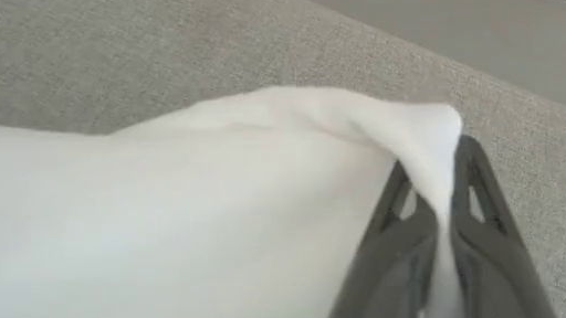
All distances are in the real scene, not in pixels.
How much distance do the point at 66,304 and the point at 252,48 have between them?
0.114 metres

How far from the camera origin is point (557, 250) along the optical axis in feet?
0.646

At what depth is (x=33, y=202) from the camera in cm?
17.6

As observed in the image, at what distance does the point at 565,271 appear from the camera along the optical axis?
0.637 feet

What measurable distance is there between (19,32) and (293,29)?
102mm

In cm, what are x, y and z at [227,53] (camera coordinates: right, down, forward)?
(-2.1, -4.3, 23.0)

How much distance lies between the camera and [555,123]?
0.222m

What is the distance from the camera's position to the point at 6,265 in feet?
0.560

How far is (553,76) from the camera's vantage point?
0.603 meters

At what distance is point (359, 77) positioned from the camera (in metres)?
0.229

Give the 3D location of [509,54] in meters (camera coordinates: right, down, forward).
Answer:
(0.270, -0.124, 0.614)

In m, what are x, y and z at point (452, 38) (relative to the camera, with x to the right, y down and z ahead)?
(0.201, -0.143, 0.623)

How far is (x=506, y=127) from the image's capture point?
221 mm

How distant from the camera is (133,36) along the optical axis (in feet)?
0.758
